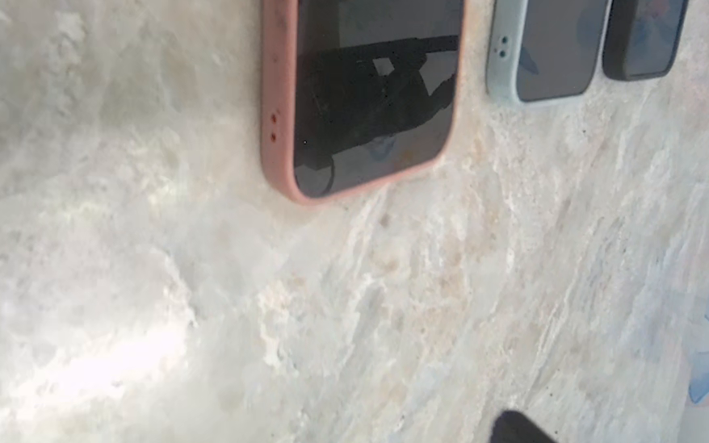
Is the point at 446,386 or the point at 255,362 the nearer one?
the point at 255,362

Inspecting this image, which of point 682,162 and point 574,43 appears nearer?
point 574,43

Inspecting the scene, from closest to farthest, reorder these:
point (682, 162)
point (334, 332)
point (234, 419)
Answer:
point (234, 419)
point (334, 332)
point (682, 162)

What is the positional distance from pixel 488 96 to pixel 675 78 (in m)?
0.223

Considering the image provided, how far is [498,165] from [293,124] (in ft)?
0.424

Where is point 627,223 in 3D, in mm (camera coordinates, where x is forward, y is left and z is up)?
(383, -159, 3)

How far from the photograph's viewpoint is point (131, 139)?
0.108m

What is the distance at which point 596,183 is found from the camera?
32.7cm

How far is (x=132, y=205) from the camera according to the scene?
0.370ft

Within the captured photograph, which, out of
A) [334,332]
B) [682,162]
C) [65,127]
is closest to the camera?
[65,127]

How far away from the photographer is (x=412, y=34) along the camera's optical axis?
156mm

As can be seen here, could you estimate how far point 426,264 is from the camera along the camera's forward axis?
0.216m

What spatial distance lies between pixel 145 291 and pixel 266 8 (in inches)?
2.70

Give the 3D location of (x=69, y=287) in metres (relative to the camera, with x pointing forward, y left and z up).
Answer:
(0.107, 0.060, -0.014)

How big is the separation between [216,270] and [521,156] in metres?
0.158

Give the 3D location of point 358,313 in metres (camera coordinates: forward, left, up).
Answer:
(0.190, 0.001, -0.027)

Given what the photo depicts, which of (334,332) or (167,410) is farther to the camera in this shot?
(334,332)

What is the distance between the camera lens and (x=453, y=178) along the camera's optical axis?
21.4cm

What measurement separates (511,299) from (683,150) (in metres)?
0.235

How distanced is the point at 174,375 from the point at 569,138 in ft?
0.720

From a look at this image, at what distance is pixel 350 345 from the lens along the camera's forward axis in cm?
19.2

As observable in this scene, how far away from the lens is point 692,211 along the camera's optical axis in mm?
501

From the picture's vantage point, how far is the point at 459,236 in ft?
0.751
